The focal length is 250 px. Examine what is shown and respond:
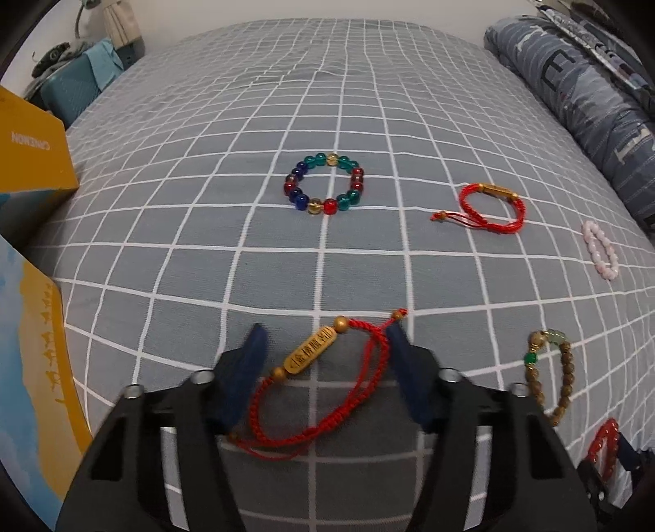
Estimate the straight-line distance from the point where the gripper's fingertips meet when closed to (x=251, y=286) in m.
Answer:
0.05

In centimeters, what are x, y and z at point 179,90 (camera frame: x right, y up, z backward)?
(-29.0, 35.4, -34.1)

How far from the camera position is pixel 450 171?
0.19 metres

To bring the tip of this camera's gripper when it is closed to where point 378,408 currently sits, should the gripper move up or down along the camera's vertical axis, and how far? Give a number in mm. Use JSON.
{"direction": "down", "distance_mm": 28}

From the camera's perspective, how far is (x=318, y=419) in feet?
0.32

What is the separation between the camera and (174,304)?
12.4 centimetres

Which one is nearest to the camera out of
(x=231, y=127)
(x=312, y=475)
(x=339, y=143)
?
(x=312, y=475)

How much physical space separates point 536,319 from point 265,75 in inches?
19.44

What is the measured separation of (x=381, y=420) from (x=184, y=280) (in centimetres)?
13.0

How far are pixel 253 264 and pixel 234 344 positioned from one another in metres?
0.05

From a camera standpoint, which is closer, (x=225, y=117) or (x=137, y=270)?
(x=137, y=270)

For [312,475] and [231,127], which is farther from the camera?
[231,127]

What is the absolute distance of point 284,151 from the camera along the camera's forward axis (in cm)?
20.1

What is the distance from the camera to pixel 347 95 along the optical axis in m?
0.28

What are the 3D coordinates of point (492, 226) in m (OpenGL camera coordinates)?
(0.121, 0.031, -0.152)

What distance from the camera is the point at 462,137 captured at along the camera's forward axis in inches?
9.20

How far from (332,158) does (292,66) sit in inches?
13.91

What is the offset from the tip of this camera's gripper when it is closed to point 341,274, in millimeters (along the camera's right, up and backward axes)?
(9, 32, -5)

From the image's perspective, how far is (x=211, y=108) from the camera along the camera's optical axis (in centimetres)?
26.9

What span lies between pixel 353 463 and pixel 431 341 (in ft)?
0.23

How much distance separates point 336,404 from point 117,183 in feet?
0.94

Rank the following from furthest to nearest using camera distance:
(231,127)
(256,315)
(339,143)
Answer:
(231,127) > (339,143) > (256,315)

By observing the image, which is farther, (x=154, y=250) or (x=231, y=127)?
(x=231, y=127)

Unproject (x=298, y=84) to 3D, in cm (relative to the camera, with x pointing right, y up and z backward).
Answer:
(-4.1, 27.6, -30.3)

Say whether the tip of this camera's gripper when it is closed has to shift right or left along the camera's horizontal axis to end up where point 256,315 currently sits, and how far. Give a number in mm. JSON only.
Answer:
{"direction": "left", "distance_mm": 35}

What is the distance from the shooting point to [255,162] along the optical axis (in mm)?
192

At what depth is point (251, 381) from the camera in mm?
85
